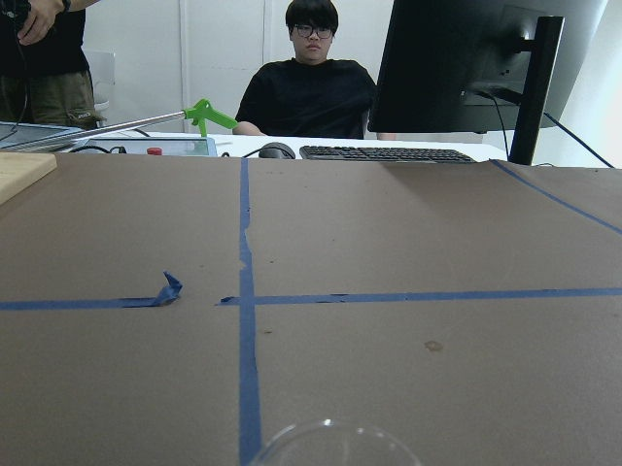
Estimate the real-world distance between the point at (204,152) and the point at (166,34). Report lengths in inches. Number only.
64.9

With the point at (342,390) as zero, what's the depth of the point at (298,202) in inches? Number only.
10.7

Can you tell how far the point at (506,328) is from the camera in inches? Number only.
11.8

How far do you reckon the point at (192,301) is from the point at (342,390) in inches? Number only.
4.9

